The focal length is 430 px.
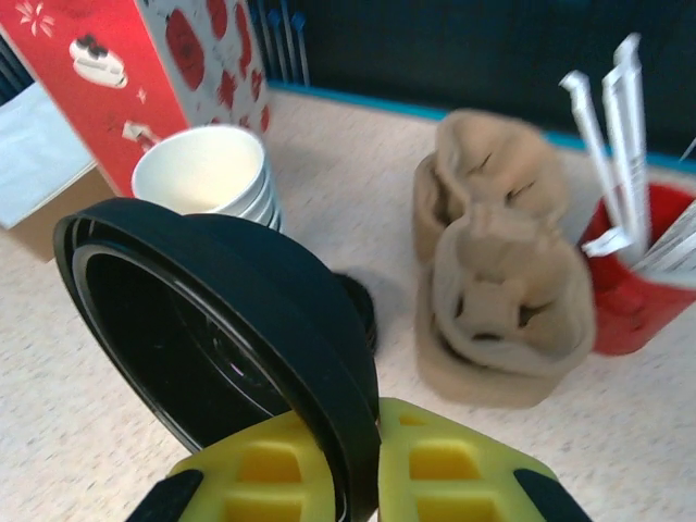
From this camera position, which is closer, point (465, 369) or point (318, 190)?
point (465, 369)

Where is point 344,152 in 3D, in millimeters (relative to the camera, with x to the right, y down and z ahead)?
(-7, -142, 537)

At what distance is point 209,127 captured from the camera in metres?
0.302

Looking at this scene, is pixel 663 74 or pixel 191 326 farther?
pixel 663 74

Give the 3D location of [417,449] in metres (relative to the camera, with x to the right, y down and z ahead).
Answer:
(0.011, 0.030, 0.069)

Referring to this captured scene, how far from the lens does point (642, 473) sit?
1.028 ft

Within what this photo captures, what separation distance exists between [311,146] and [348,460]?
0.518m

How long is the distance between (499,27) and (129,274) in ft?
1.660

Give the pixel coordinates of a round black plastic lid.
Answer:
(218, 326)

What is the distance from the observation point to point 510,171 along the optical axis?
0.369 m

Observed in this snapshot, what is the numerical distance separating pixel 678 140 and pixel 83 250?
2.008ft

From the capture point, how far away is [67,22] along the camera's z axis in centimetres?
29.0

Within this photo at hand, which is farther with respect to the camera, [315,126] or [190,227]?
[315,126]

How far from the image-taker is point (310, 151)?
21.34 inches

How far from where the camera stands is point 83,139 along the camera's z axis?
37.6 cm

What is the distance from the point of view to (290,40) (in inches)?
23.24

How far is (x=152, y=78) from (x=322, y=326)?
31.8 cm

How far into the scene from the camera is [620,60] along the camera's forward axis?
267 millimetres
